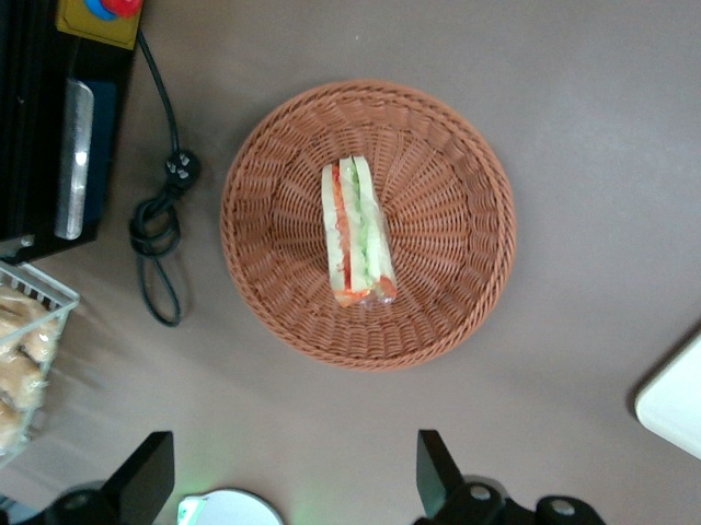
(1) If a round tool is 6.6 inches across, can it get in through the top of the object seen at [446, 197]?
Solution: Yes.
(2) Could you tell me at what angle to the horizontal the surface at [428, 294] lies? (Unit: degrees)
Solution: 8 degrees.
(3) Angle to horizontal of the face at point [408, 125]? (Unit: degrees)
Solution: 58 degrees.
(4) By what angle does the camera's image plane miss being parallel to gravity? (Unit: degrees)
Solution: 70 degrees.
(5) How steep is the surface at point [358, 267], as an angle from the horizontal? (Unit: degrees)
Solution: 43 degrees.
